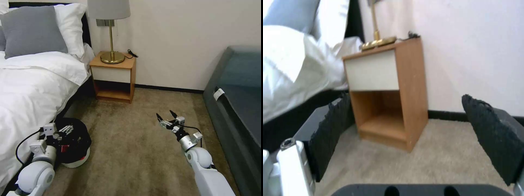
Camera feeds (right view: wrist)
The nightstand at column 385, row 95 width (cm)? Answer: Approx. 50.7 cm.
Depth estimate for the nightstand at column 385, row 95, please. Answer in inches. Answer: Approx. 44.2 in.
